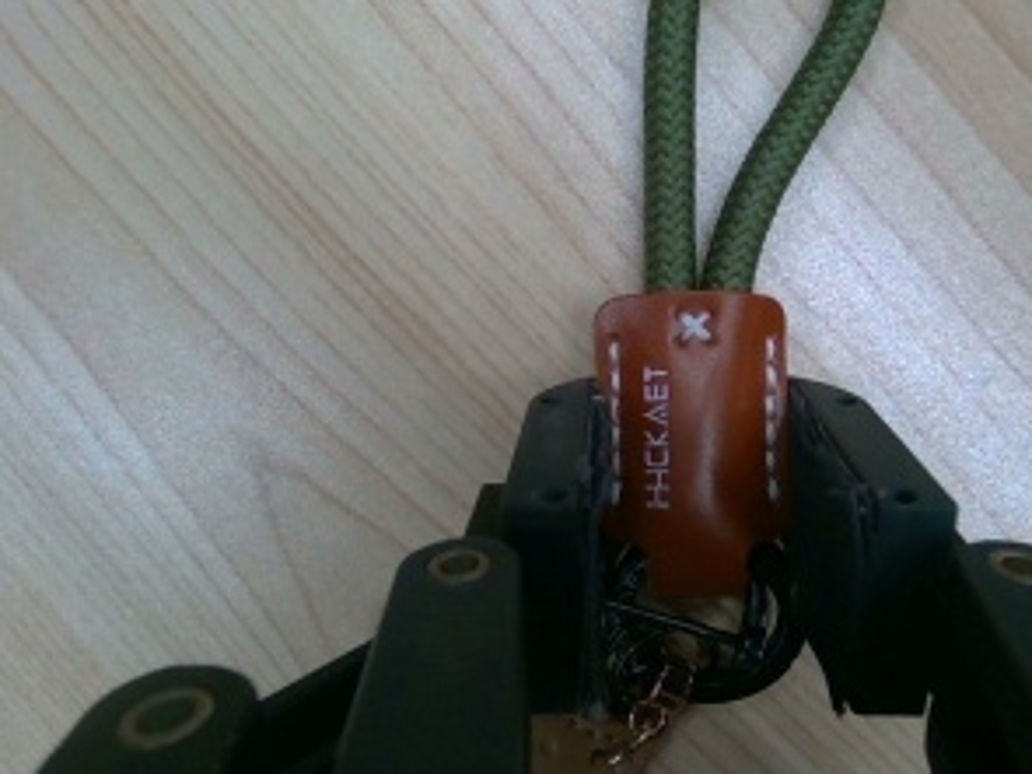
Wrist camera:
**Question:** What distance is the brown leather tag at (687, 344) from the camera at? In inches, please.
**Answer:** 3.2

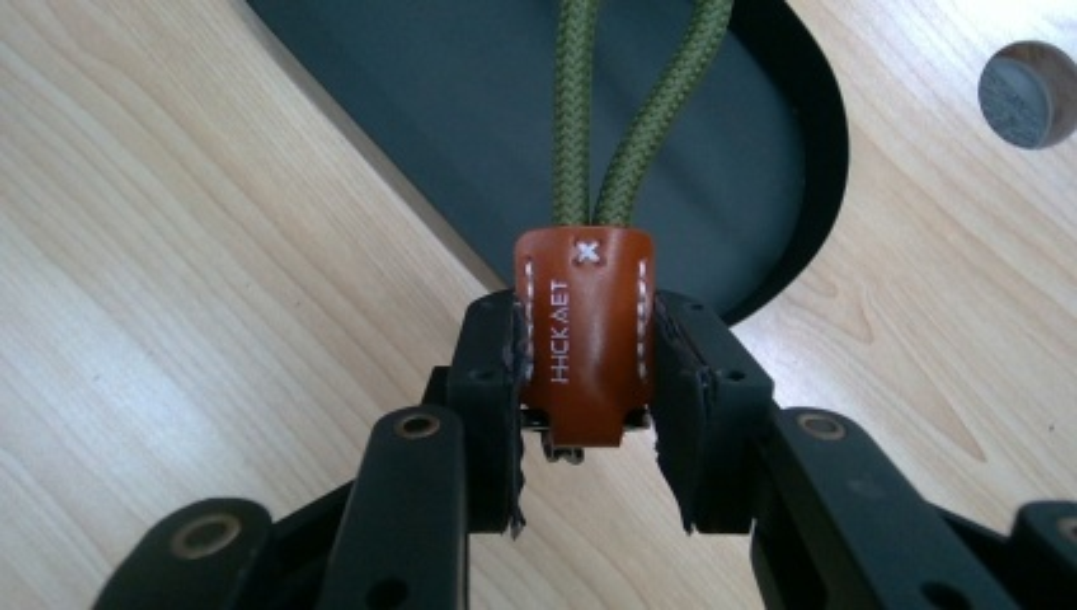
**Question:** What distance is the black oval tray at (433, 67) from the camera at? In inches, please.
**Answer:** 9.3

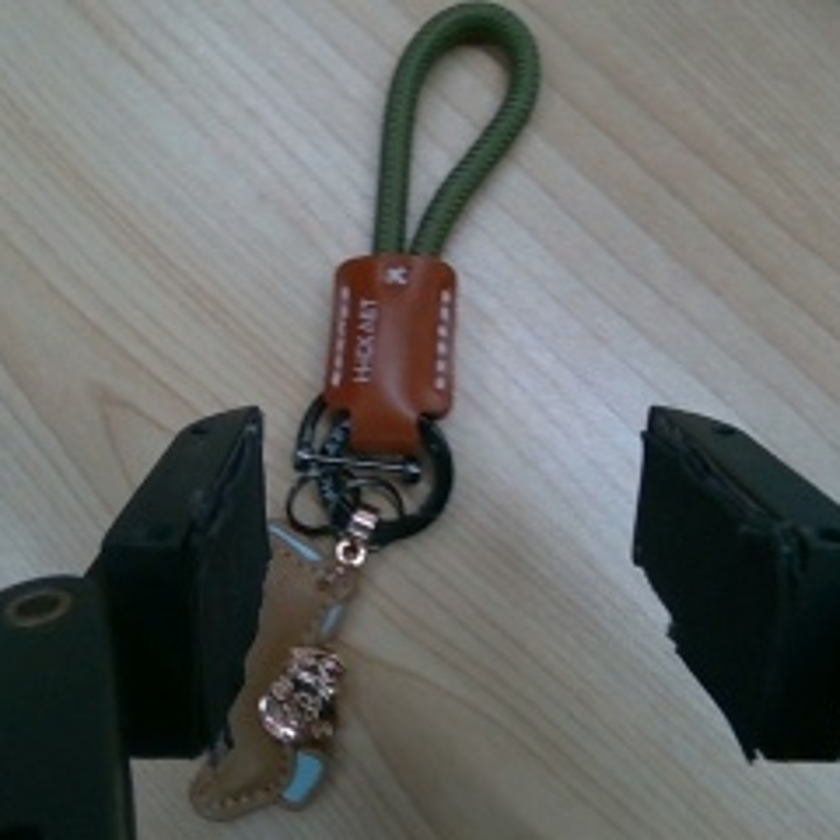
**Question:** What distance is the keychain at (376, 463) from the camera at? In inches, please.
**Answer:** 5.9

